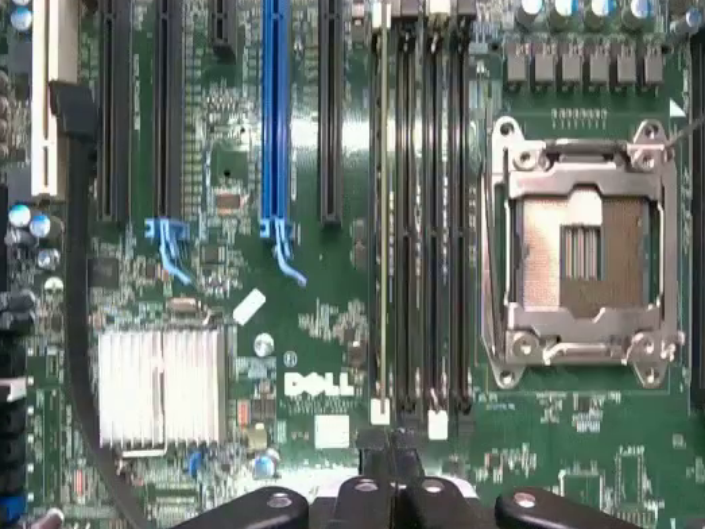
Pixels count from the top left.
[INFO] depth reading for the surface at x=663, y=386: 201 millimetres
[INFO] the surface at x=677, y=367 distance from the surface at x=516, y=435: 68 millimetres
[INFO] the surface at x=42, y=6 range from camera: 194 millimetres
